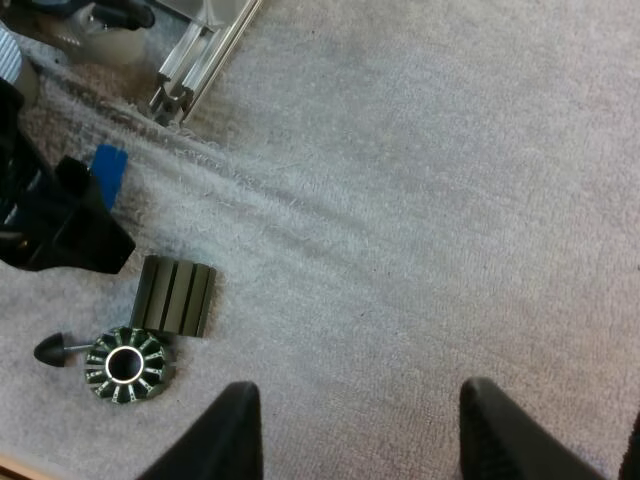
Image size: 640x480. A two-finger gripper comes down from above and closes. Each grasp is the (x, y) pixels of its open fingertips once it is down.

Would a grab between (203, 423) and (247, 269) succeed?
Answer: No

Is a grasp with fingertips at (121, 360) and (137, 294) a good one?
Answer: No

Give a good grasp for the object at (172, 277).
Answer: [[112, 308], [215, 355]]

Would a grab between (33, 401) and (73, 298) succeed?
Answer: Yes

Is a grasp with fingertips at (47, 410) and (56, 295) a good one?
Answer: Yes

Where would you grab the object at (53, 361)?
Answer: [[48, 386], [61, 315]]

